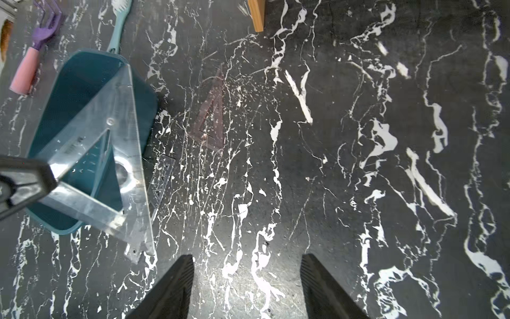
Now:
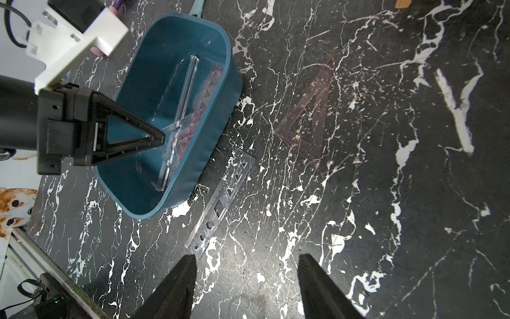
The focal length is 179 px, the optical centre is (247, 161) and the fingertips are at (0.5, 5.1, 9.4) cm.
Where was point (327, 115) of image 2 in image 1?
[223, 114]
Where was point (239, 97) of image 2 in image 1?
[156, 112]
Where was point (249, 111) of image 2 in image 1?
[166, 121]
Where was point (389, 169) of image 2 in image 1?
[268, 145]
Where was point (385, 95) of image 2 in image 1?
[258, 93]
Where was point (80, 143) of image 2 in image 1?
out of view
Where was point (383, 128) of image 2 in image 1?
[260, 117]
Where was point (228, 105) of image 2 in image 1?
[146, 119]
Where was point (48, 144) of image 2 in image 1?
out of view
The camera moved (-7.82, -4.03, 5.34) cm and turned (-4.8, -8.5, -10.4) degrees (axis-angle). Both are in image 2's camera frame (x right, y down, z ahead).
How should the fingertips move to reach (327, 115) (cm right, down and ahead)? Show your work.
Match in image 1: (223, 114)
Lens distortion: small
Corrected for the turn = (223, 114) rotated by (4.8, 8.5, 10.4) degrees = (260, 97)
Parallax in x = 260 − 327 = -67 px
Pixels from centre = 260 − 247 = 13 px
Depth = (focal length × move right − pixels from centre × move ahead) / parallax = (179 × (-7.82) − 13 × 5.34) / (-67) = (-1399.78 − 69.42) / (-67) = -1469.2 / (-67) = 21.9 cm
Right of the camera ≈ 9.8 cm
Down from the camera ≈ -5.2 cm
From the fingertips = (right, down, depth) − fingertips = (9.8, -5.2, 21.9) − (0.5, 5.1, 9.4) = (9.3, -10.3, 12.5) cm
Between the fingers? no
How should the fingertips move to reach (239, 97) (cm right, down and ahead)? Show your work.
Match in image 1: (156, 112)
Lens distortion: small
Corrected for the turn = (156, 112) rotated by (4.8, 8.5, 10.4) degrees = (196, 86)
Parallax in x = 196 − 239 = -43 px
Pixels from centre = 196 − 247 = -51 px
Depth = (focal length × move right − pixels from centre × move ahead) / parallax = (179 × (-7.82) − (-51) × 5.34) / (-43) = (-1399.78 − (-272.34)) / (-43) = -1127.44 / (-43) = 26.2 cm
Right of the camera ≈ -1.2 cm
Down from the camera ≈ -8.7 cm
From the fingertips = (right, down, depth) − fingertips = (-1.2, -8.7, 26.2) − (0.5, 5.1, 9.4) = (-1.7, -13.8, 16.8) cm
Between the fingers? no
